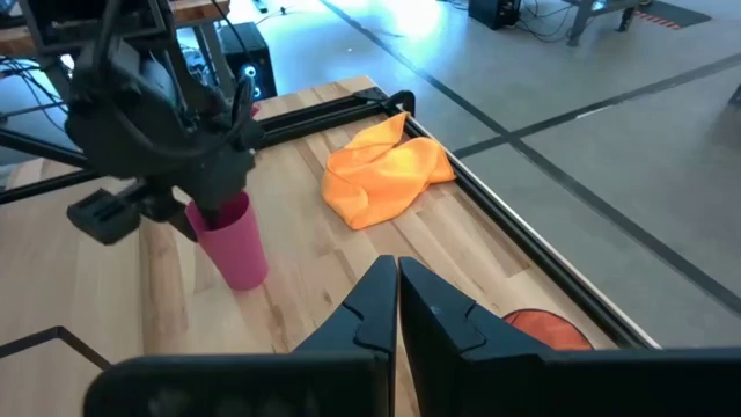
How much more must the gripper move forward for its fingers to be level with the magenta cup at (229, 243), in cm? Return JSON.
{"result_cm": 29.9}
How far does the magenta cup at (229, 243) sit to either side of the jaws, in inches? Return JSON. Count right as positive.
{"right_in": -6.8}
